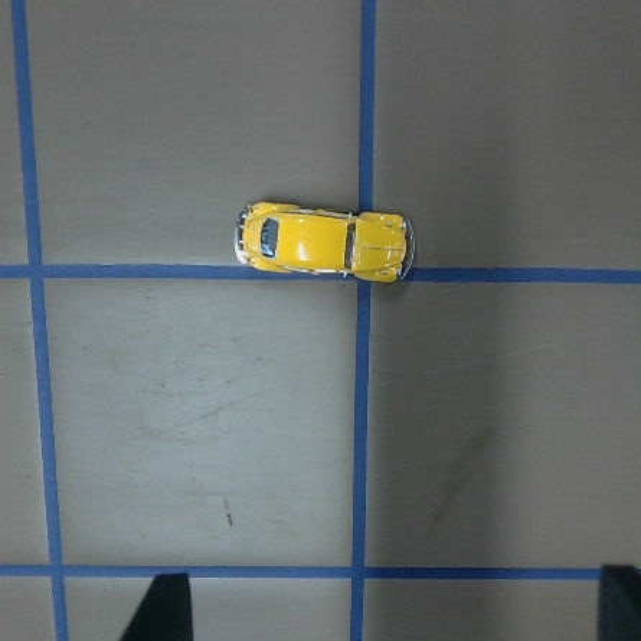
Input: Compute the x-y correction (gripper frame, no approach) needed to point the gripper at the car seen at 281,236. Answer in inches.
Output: left 2.1 in and up 3.9 in
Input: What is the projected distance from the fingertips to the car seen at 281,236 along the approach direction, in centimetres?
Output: approximately 30.0 cm
